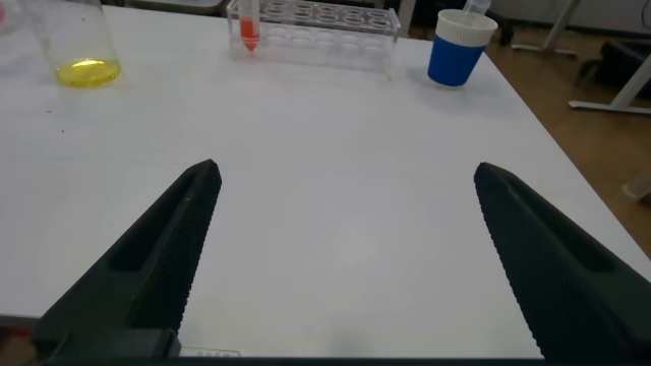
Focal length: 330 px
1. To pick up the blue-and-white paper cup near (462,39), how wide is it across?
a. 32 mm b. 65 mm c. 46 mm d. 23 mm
b. 65 mm
